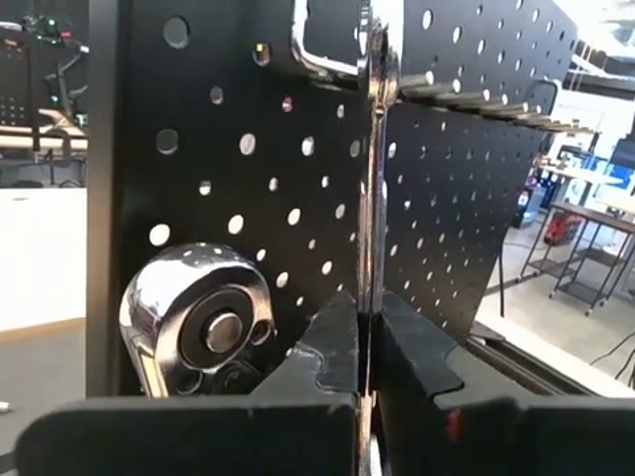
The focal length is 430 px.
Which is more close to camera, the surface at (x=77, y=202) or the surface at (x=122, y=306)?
The surface at (x=122, y=306) is nearer the lens.
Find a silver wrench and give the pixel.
(x=368, y=198)
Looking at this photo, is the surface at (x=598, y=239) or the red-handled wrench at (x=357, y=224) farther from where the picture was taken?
The camera can't see the red-handled wrench from here.
